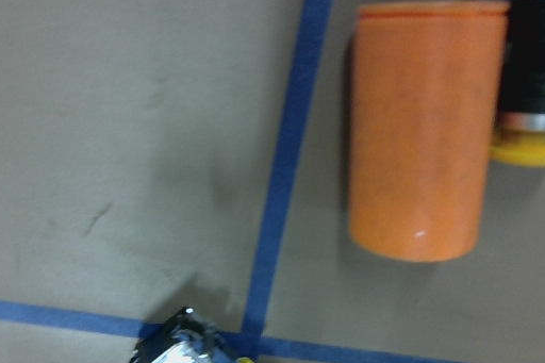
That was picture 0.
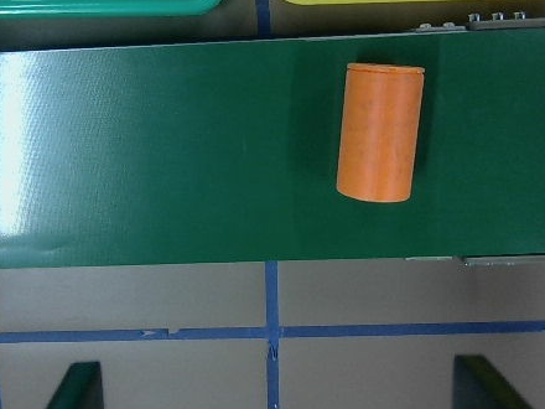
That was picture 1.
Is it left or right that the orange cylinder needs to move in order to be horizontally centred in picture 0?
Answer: left
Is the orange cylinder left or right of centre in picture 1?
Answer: right
